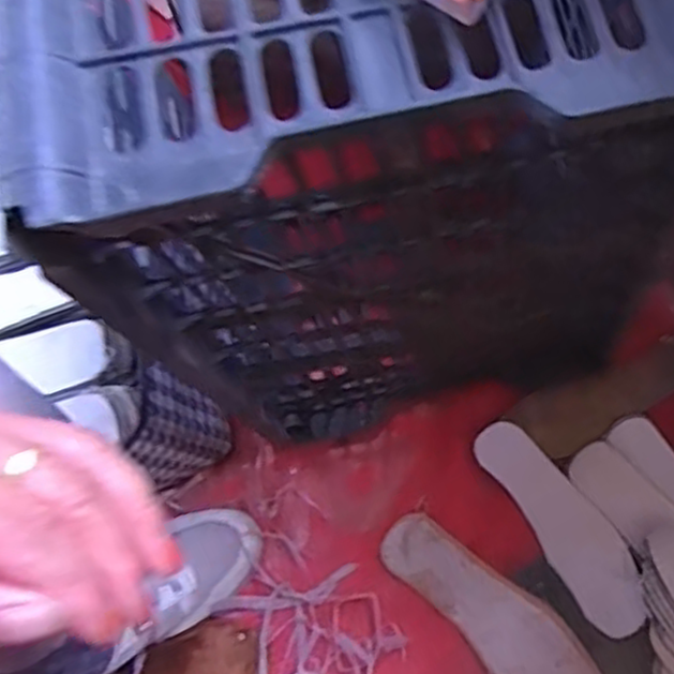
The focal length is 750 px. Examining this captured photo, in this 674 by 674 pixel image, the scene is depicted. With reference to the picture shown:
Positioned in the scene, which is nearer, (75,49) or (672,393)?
(75,49)

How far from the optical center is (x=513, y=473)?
680mm

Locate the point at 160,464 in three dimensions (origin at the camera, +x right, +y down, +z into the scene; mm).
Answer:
(-136, 103, 661)

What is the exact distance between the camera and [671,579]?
600 millimetres

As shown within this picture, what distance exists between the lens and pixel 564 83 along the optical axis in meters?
0.315

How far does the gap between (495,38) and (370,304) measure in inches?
8.13

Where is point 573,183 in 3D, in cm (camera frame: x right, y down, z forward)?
(12.7, -8.2, 38.5)

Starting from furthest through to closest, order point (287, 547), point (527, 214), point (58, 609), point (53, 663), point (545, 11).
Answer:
point (287, 547) → point (53, 663) → point (527, 214) → point (545, 11) → point (58, 609)

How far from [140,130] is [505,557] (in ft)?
1.642

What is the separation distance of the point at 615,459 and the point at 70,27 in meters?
0.562

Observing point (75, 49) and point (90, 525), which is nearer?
point (90, 525)

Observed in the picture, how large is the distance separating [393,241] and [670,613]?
417 millimetres

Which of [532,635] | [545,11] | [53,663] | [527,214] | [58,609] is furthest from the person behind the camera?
[532,635]

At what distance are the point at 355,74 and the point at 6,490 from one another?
21.4cm

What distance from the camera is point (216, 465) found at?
2.534 ft

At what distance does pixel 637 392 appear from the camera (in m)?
0.693

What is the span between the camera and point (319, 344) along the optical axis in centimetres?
56.1

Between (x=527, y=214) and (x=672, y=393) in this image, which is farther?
(x=672, y=393)

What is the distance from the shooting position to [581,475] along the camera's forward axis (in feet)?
2.236

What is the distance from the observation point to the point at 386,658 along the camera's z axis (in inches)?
26.73

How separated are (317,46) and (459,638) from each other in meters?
0.527

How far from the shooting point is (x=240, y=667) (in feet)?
2.277

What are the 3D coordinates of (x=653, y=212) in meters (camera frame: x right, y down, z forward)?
(0.194, -0.076, 0.431)
